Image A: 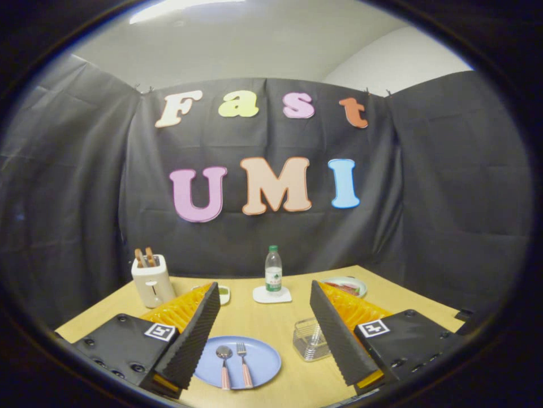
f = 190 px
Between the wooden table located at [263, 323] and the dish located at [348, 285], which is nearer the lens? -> The wooden table
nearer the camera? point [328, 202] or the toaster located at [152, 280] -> The toaster located at [152, 280]
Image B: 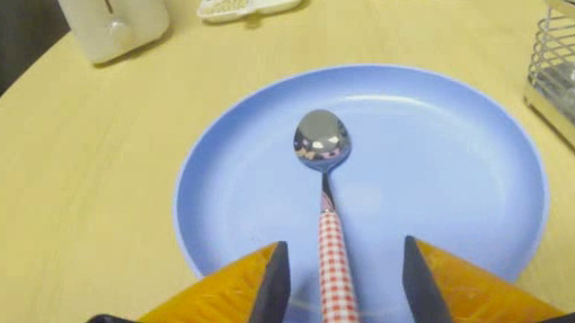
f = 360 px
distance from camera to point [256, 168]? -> 24.5 centimetres
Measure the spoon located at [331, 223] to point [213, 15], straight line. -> 38.4 centimetres
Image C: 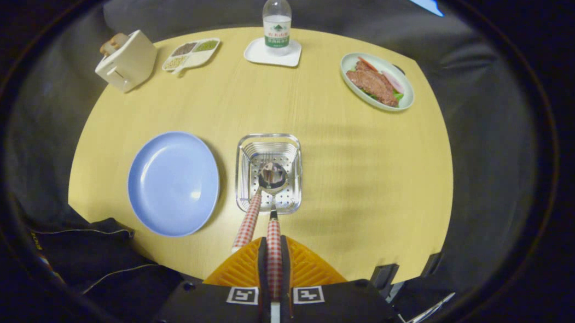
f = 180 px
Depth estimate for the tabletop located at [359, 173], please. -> 33.0 centimetres
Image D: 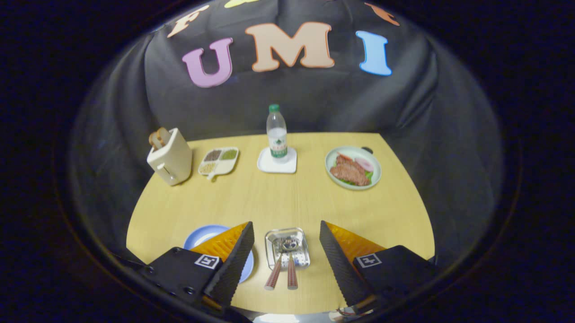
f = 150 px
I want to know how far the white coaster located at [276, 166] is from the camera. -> 51.1 centimetres
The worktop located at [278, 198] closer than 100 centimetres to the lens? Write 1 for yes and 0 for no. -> 1
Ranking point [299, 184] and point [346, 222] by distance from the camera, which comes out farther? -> Point [299, 184]
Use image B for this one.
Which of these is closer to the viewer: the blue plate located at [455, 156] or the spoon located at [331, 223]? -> The spoon
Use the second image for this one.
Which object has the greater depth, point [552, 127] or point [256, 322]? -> Point [552, 127]
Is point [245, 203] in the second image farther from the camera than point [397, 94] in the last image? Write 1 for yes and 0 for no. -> 0
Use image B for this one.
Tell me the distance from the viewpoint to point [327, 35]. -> 38.2 centimetres
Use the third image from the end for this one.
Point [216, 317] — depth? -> 10.2 centimetres
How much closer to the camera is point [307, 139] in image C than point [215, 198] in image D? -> 9.0 centimetres
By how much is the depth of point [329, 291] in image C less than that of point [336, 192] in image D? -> 36.9 centimetres
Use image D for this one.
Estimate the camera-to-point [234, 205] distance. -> 41.1 centimetres
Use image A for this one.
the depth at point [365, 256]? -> 93.2 centimetres
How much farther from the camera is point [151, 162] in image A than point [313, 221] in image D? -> 45.7 centimetres
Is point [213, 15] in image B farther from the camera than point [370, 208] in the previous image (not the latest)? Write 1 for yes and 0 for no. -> 1
